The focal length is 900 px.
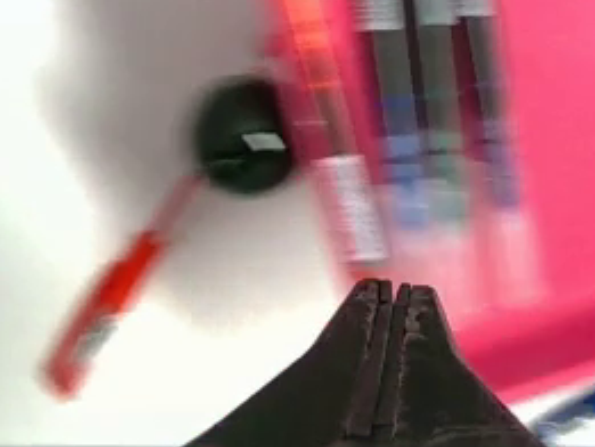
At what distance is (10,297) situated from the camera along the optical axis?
1.076 ft

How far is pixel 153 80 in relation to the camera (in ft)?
1.067

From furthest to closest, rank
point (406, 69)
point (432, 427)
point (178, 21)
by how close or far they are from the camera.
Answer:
point (178, 21)
point (406, 69)
point (432, 427)

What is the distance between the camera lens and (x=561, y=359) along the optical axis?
0.235 m

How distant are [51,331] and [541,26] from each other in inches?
8.07

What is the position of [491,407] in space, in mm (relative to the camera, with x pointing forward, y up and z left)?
(91, -19, -20)

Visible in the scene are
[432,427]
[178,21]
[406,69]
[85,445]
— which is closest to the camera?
[432,427]

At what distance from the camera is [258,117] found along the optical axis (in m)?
0.214

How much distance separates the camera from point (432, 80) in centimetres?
22.9

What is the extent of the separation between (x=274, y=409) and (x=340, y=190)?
0.475 ft

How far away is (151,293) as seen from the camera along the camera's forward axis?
34.2 cm

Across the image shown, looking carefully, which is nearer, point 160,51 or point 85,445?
point 160,51

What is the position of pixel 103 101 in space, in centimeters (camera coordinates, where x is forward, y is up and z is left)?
(32.2, 4.2, 6.6)

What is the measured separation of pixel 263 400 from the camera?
0.096 meters

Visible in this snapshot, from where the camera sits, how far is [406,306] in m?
0.129

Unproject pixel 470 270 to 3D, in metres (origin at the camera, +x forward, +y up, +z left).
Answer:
(0.245, -0.013, -0.048)

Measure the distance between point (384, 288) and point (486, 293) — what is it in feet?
0.361

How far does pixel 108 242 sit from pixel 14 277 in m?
0.033

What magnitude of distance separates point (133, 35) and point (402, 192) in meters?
0.130

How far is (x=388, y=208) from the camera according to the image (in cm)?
24.0

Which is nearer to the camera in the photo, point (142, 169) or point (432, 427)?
point (432, 427)

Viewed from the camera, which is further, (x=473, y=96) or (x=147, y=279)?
(x=147, y=279)

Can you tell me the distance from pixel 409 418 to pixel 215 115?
137 millimetres
